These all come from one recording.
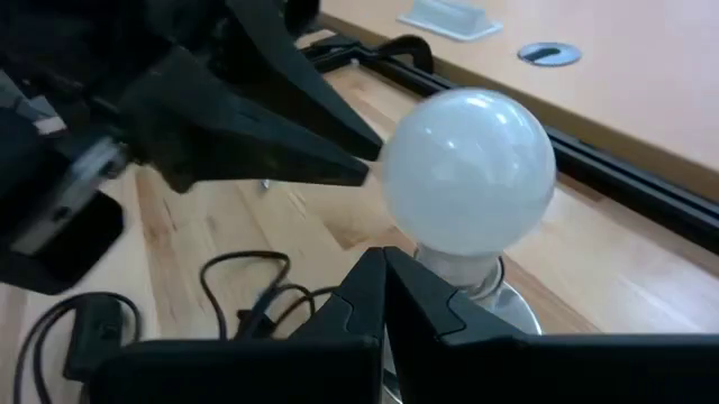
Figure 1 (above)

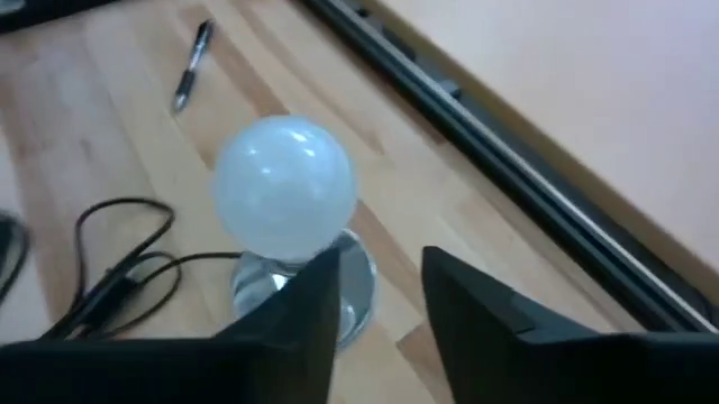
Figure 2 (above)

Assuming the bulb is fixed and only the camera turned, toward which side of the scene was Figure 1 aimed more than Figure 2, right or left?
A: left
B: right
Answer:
A: left
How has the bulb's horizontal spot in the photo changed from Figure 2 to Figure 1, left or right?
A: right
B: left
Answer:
A: right
